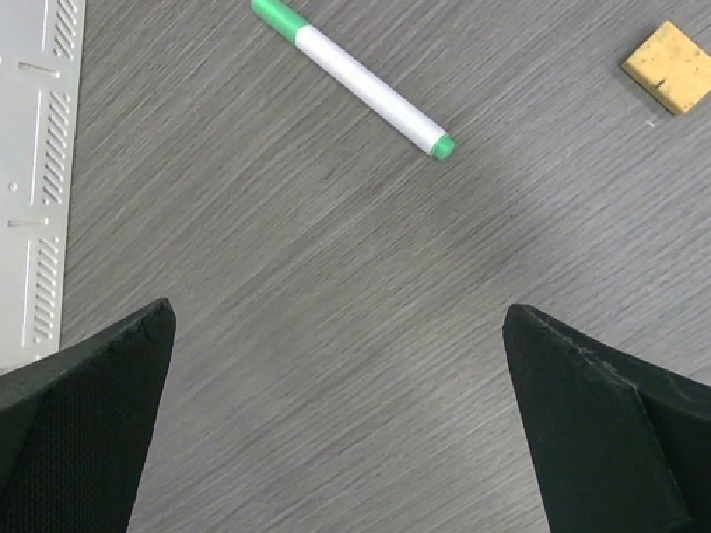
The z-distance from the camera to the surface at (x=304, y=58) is 26.9 cm.
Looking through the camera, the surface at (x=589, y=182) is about 24.2 cm away.
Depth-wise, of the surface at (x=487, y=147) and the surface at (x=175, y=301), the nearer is the surface at (x=487, y=147).
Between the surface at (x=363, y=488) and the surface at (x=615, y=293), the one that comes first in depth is the surface at (x=615, y=293).
